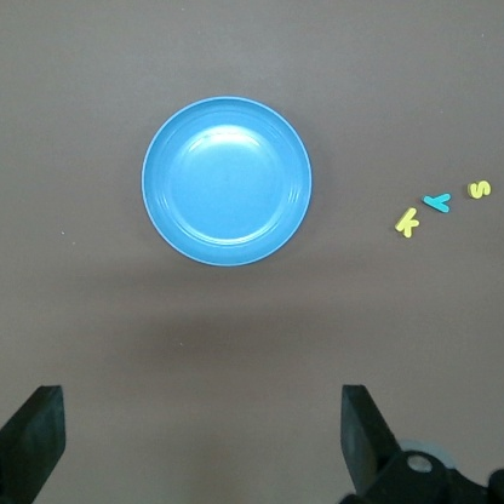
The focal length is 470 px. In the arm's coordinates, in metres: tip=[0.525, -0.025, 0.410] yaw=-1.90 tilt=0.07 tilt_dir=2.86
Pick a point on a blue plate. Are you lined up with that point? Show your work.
Blue plate: pixel (225, 176)
Going straight down, the gripper lands at: (224, 215)
Gap right in the image ≈ 0.002 m
Gap up in the image ≈ 0.048 m
Image right, in the arm's axes = (cos(yaw), sin(yaw)) = (cos(-1.90), sin(-1.90)) = (-0.323, -0.946)
Image up, in the arm's axes = (-sin(yaw), cos(yaw)) = (0.946, -0.323)
Move = gap right × image right + gap up × image up = 0.002 × (-0.323, -0.946) + 0.048 × (0.946, -0.323) = (0.045, -0.017) m
New position = tip + move = (0.525, -0.025) + (0.045, -0.017) = (0.570, -0.042) m
Distance to move = √(0.045² + (-0.017)²) = 0.048 m
Lined up (within 0.02 m)? 0.048 ≥ 0.02, so no
